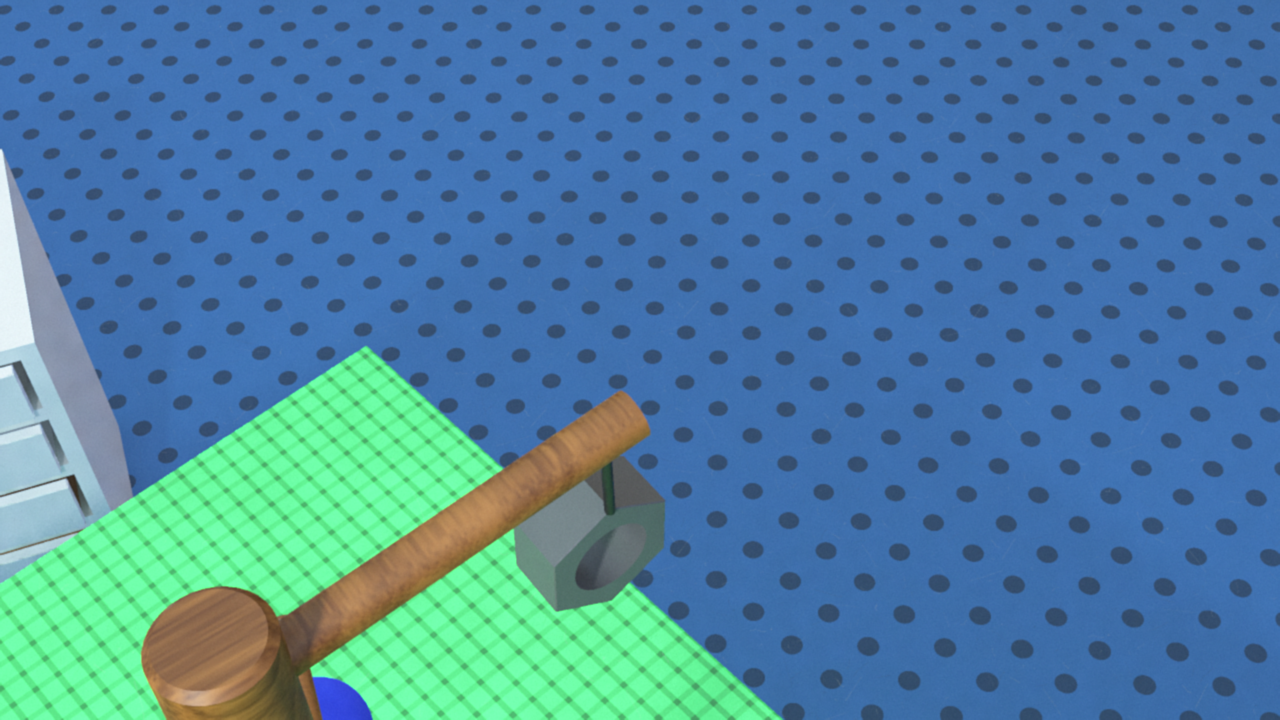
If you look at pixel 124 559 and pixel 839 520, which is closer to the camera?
pixel 124 559

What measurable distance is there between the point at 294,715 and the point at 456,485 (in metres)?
0.638

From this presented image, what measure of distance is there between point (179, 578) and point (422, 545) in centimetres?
63.6

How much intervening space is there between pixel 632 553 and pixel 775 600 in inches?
53.09

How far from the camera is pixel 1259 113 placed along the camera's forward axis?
7.221 feet

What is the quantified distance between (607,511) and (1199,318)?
172.3 cm

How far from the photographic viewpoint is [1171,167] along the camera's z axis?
7.015ft

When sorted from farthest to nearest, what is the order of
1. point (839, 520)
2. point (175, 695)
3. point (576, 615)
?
point (839, 520) > point (576, 615) > point (175, 695)

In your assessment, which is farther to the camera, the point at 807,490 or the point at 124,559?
the point at 807,490

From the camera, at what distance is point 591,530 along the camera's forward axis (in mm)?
382

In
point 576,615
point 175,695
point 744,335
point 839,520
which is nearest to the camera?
point 175,695

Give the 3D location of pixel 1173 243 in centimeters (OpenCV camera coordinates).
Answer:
(65.2, -14.2, 205.0)

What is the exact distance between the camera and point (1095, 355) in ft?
6.350

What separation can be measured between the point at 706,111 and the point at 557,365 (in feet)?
1.573

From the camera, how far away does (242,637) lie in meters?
0.322

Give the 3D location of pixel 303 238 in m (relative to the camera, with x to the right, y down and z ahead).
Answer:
(-0.421, -0.152, 2.100)

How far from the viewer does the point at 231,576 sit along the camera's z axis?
936 millimetres

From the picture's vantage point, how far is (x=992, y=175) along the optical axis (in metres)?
2.138

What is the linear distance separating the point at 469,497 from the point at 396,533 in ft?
2.021

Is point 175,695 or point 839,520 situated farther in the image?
point 839,520

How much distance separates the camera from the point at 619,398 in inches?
14.13

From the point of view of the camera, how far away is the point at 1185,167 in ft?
7.013

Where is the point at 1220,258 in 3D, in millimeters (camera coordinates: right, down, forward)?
(703, -123, 2031)
